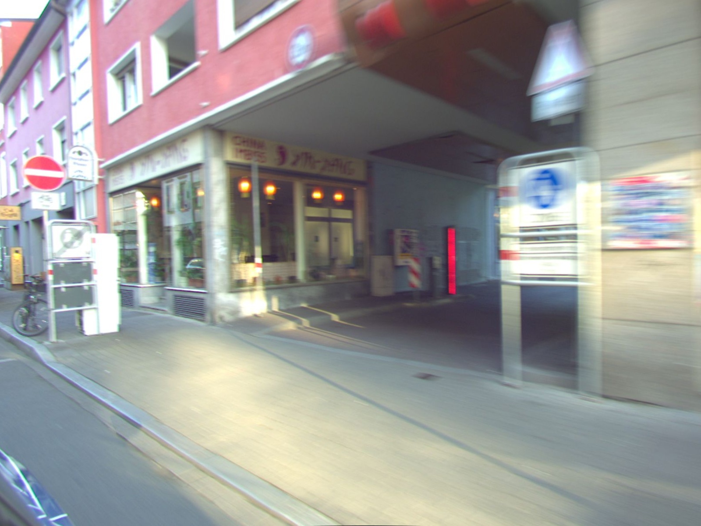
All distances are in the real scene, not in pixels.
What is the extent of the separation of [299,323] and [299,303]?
179 cm

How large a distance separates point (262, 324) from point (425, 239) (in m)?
6.97

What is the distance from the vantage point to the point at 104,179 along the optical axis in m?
13.3

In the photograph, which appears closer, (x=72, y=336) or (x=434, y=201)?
(x=72, y=336)

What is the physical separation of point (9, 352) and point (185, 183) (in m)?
4.32

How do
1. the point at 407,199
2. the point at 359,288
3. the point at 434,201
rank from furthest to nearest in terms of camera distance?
1. the point at 434,201
2. the point at 407,199
3. the point at 359,288

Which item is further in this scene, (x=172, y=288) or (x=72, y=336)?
(x=172, y=288)

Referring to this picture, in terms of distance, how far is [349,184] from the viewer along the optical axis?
11391 millimetres

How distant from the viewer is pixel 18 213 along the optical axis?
21555 mm

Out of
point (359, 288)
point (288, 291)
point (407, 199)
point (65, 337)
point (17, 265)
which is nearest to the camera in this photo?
point (65, 337)

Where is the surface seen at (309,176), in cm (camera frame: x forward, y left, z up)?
(1044, 97, 200)

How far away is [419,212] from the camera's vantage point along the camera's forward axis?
536 inches

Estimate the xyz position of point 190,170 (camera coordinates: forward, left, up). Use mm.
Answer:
(9357, 3364, 1887)

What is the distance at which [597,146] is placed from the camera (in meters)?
3.77

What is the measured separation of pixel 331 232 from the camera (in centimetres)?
1615

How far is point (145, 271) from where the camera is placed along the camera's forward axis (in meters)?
11.8

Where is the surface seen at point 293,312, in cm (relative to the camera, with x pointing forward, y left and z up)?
(954, 123, -104)

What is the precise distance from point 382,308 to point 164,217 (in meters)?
6.71

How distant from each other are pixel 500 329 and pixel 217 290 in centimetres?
543

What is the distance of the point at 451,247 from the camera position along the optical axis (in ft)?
48.9

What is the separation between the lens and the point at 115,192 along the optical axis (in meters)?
12.6

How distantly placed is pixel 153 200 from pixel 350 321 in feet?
28.9
